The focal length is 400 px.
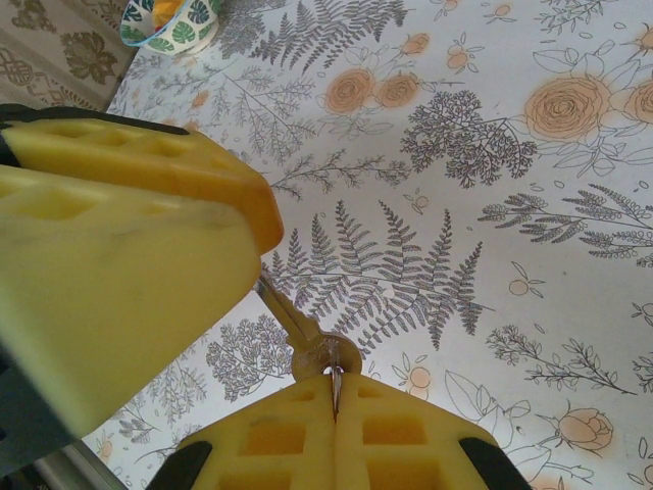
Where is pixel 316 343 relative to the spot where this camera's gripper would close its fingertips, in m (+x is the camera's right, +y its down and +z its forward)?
(-0.004, -0.010, 0.010)

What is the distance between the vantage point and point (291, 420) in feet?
0.23

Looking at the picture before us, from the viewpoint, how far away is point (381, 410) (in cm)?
7.3

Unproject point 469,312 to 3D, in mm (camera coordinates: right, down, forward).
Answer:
(72, 35, 203)

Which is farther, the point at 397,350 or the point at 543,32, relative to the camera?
the point at 543,32

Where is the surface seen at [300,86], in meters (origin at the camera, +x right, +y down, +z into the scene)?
(-0.024, -0.131, 0.329)

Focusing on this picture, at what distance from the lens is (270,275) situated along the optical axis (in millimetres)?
275

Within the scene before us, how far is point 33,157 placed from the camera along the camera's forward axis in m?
0.09

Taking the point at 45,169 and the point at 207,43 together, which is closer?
the point at 45,169

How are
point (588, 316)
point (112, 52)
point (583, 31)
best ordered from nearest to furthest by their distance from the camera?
point (588, 316)
point (583, 31)
point (112, 52)

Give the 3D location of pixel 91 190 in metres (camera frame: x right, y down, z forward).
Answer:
(-0.040, -0.009, 0.066)

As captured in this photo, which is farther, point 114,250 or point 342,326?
point 342,326

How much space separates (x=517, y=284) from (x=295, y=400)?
156 millimetres

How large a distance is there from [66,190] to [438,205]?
198mm

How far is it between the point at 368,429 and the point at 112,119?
0.10m

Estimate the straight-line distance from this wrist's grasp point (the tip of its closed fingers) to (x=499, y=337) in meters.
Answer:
0.13

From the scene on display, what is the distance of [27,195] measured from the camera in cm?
6.3

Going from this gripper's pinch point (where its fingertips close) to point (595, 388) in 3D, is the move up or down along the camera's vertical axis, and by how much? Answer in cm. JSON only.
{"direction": "down", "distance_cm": 2.6}

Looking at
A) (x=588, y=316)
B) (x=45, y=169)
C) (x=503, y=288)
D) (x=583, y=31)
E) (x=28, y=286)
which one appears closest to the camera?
(x=28, y=286)

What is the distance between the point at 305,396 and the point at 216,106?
354mm

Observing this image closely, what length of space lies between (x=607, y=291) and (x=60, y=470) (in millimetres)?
398

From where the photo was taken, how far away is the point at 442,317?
209 mm

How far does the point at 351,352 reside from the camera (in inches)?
4.12

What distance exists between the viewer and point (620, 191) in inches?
7.42

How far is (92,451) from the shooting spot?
0.990 feet

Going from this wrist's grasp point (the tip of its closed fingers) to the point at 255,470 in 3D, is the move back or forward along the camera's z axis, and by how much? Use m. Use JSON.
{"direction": "back", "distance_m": 0.035}

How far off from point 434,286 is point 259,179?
6.18 inches
